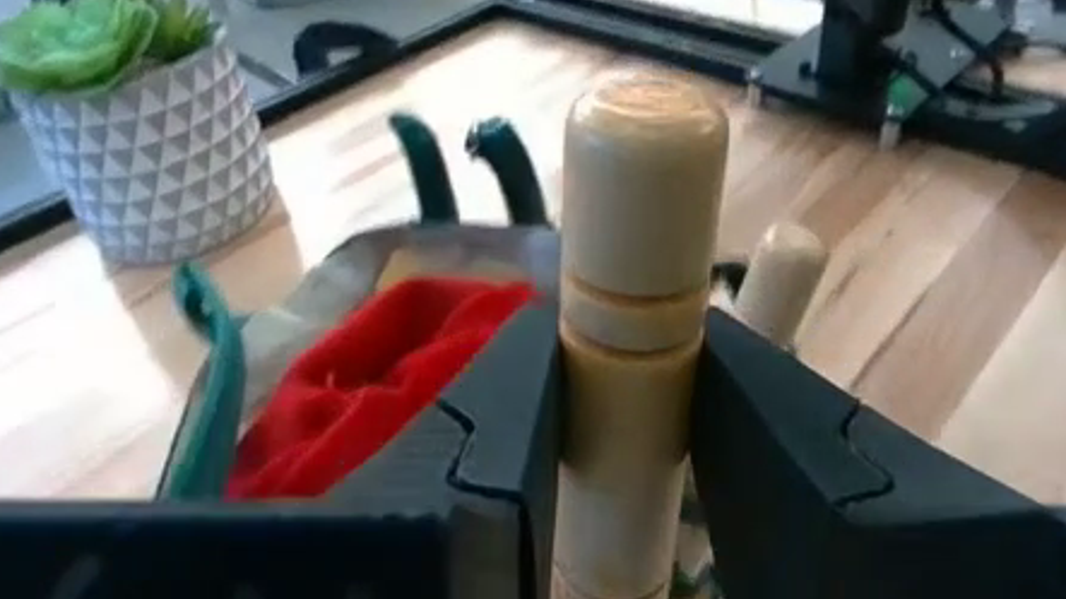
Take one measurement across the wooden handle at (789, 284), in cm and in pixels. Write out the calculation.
Physical size ≈ 1.7 cm
Endpoints: (750, 265), (812, 296)
Size in the image = √((812 − 750)² + (296 − 265)²) = 69 px
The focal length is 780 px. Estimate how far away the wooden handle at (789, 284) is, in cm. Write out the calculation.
Distance = focal length × physical size / size in the image = 780 × 1.7 / 69 = 19.2 cm
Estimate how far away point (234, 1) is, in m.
3.596
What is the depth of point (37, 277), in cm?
52.4
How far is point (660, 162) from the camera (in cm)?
8.0
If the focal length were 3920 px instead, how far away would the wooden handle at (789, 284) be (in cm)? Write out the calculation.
Distance = focal length × physical size / size in the image = 3920 × 1.7 / 69 = 96.6 cm
